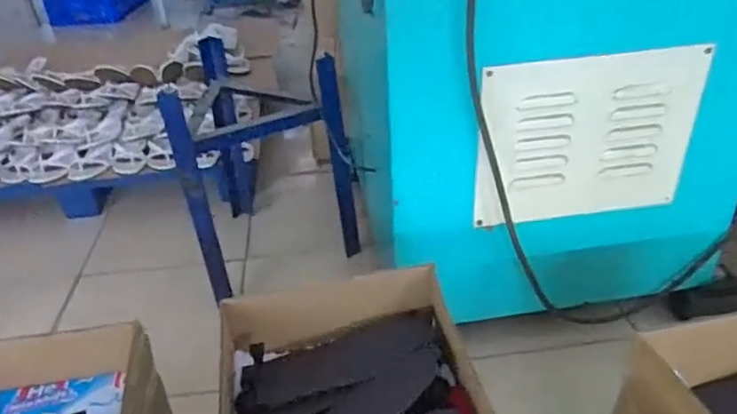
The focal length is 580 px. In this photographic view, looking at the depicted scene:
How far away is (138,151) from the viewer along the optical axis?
1537 millimetres

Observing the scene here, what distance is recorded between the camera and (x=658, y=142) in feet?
3.057

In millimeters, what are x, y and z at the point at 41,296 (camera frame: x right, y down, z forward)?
(-856, 234, 1529)

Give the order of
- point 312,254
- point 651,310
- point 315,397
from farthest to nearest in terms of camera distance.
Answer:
point 312,254 > point 651,310 > point 315,397

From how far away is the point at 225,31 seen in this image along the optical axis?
7.121ft

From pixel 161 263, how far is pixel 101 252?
0.475 feet

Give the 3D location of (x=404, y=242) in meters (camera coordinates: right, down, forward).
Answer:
(0.059, 0.059, 0.954)

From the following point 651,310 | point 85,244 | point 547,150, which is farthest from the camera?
point 85,244

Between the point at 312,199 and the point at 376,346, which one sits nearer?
the point at 376,346

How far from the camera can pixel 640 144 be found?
3.045ft

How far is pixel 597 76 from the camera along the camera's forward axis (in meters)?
0.862

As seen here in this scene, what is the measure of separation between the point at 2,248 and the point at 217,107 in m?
0.674

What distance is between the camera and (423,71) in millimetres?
819

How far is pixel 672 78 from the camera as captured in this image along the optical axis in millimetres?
876

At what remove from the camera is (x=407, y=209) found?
36.79 inches

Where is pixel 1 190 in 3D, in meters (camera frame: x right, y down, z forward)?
(-0.915, -0.041, 1.456)

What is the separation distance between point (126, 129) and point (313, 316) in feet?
3.279

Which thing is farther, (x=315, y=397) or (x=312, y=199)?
(x=312, y=199)

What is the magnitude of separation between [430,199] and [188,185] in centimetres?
49.2

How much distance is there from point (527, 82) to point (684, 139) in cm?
30.6

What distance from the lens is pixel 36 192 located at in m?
1.496

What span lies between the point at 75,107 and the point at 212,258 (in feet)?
2.710

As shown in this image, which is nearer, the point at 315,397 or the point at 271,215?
the point at 315,397
